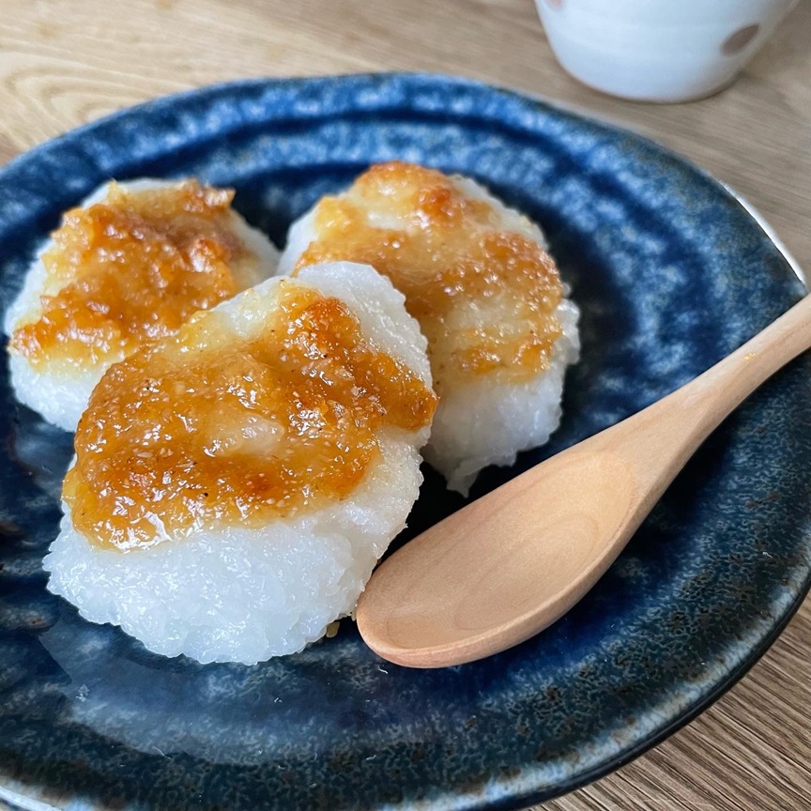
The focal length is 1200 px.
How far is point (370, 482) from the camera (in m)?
0.16
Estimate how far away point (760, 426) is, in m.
0.17
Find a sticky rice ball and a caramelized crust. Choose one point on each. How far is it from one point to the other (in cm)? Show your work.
Sticky rice ball: pixel (250, 468), depth ≈ 15.6 cm
Caramelized crust: pixel (237, 425), depth ≈ 15.9 cm
Offset in the image plane ≈ 0.6 cm
Depth offset = 15.9 - 15.6 = 0.3 cm
Straight-line distance = sqrt(offset in the image plane^2 + depth offset^2) = sqrt(0.6^2 + 0.3^2) = 0.7 cm
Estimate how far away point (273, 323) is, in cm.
16.9
